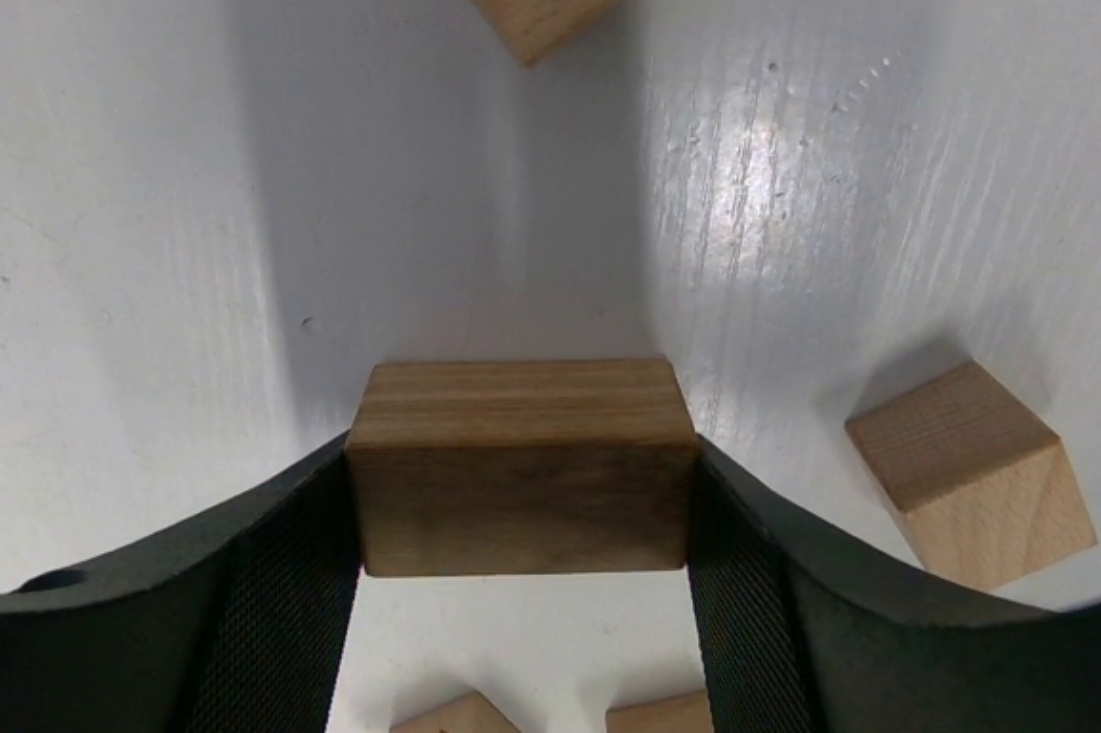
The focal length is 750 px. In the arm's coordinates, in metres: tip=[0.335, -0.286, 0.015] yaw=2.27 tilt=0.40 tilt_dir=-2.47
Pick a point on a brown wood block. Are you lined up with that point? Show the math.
Brown wood block: pixel (974, 476)
Spot straight below the gripper: (524, 446)
Gap right in the picture ≈ 0.081 m
Gap up in the picture ≈ 0.006 m (measured parallel to the ground, though from here the point appears below the landing spot)
Picture right, in the arm's axes = (cos(yaw), sin(yaw)) = (cos(2.27), sin(2.27)) = (-0.644, 0.765)
Picture up, in the arm's axes = (-sin(yaw), cos(yaw)) = (-0.765, -0.644)
Move = gap right * picture right + gap up * picture up = 0.081 * (-0.644, 0.765) + 0.006 * (-0.765, -0.644) = (-0.057, 0.058) m
Goal = tip + move = (0.335, -0.286) + (-0.057, 0.058) = (0.278, -0.228) m
Length of the move = sqrt((-0.057)^2 + 0.058^2) = 0.081 m
Lined up (within 0.02 m)? 0.081 >= 0.02, so no
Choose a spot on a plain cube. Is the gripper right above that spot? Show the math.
Plain cube: pixel (495, 468)
Spot straight below the gripper: (524, 446)
Gap right in the picture ≈ -0.004 m
Gap up in the picture ≈ 0.010 m (measured parallel to the ground, though from here the point appears below the landing spot)
Picture right, in the arm's axes = (cos(yaw), sin(yaw)) = (cos(2.27), sin(2.27)) = (-0.644, 0.765)
Picture up, in the arm's axes = (-sin(yaw), cos(yaw)) = (-0.765, -0.644)
Move = gap right * picture right + gap up * picture up = -0.004 * (-0.644, 0.765) + 0.010 * (-0.765, -0.644) = (-0.005, -0.010) m
Goal = tip + move = (0.335, -0.286) + (-0.005, -0.010) = (0.330, -0.296) m
Length of the move = sqrt((-0.005)^2 + (-0.010)^2) = 0.011 m
Lined up (within 0.02 m)? 0.011 < 0.02, so yes
